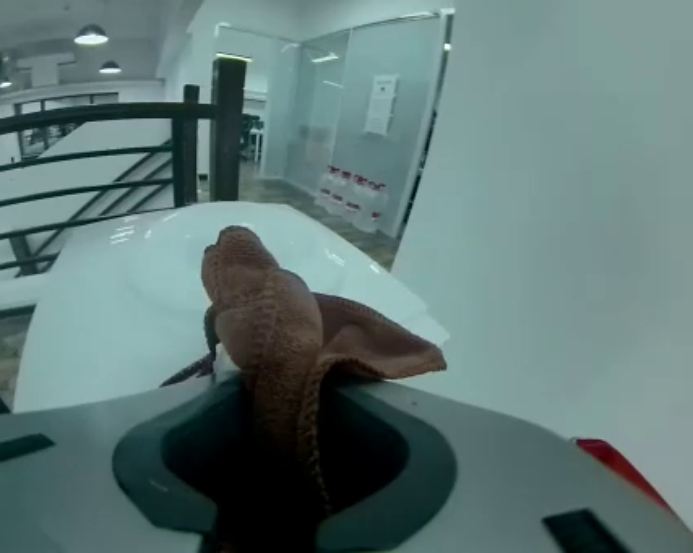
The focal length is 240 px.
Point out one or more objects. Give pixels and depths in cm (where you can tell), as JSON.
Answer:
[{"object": "cloth", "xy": [276, 320], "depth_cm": 9.3}, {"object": "white wall", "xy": [606, 159]}]

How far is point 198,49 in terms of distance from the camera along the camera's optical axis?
2.207 metres

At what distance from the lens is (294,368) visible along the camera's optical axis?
9.0 cm

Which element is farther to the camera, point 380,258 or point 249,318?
point 380,258

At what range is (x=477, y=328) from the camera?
0.336 m

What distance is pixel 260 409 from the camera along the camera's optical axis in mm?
85

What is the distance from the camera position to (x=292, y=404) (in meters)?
0.087

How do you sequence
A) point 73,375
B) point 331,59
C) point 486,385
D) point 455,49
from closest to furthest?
point 73,375, point 455,49, point 486,385, point 331,59

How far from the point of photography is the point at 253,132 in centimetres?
391.4

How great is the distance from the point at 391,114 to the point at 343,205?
1199 mm

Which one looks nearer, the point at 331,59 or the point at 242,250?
the point at 242,250

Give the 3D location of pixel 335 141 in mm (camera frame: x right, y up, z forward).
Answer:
(-94, 1831, 3065)

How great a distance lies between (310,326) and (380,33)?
136.43 inches

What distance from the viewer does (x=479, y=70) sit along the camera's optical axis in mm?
237

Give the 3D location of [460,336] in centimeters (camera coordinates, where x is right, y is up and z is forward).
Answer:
(16.8, -8.8, 35.8)

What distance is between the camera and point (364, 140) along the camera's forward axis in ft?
8.956

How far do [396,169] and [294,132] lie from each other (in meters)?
2.229

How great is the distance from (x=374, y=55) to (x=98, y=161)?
335.5 centimetres
